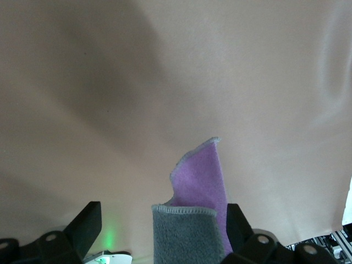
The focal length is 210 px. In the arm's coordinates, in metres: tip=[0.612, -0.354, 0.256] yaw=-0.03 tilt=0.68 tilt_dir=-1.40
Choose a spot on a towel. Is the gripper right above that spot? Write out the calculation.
Towel: pixel (190, 225)
Where the gripper would land: (145, 67)
Error right in the image ≈ 0.021 m
Error up in the image ≈ -0.016 m
Image right, in the arm's axes = (cos(yaw), sin(yaw)) = (cos(-0.03), sin(-0.03)) = (1.000, -0.030)
Image up, in the arm's axes = (-sin(yaw), cos(yaw)) = (0.030, 1.000)
Move = error right × image right + error up × image up = 0.021 × (1.000, -0.030) + (-0.016) × (0.030, 1.000) = (0.021, -0.017) m
Target = tip + move = (0.612, -0.354) + (0.021, -0.017) = (0.633, -0.371) m
Distance to move = √(0.021² + (-0.017)²) = 0.027 m
Lined up (within 0.02 m)? 0.027 ≥ 0.02, so no
